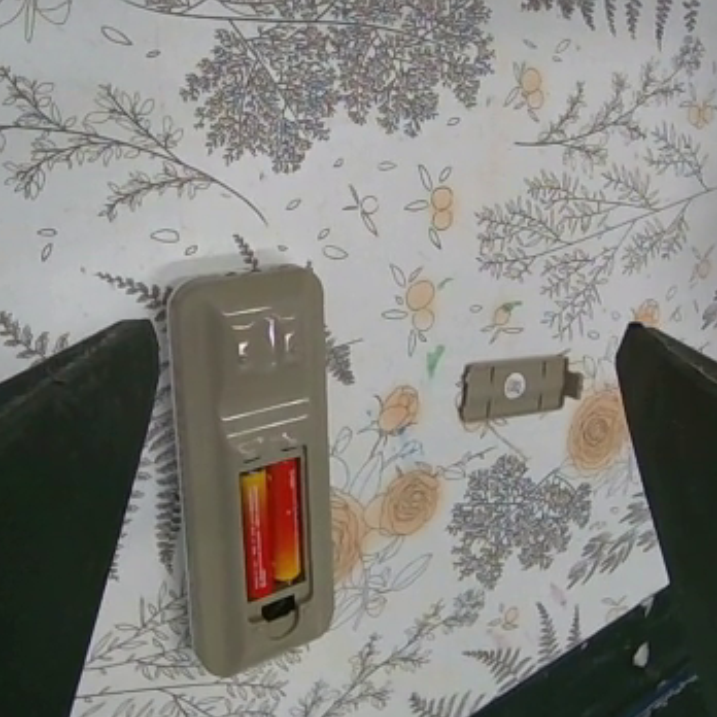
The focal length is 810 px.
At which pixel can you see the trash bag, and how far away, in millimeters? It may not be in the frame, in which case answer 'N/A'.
N/A
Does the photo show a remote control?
Yes.
